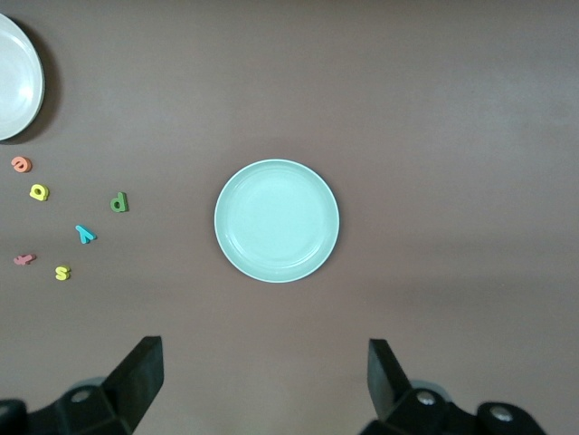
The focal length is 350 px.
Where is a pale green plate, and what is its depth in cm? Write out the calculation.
Position in the image: (277, 220)
Opposite edges: (213, 221), (339, 221)
Size in the image = 339 - 213 = 126 px
Physical size ≈ 19.9 cm
Depth = focal length * physical size / size in the image = 350 * 19.9 / 126 = 55.3 cm
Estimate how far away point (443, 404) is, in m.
0.10
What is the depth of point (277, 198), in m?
0.57
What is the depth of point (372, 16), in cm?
51.9
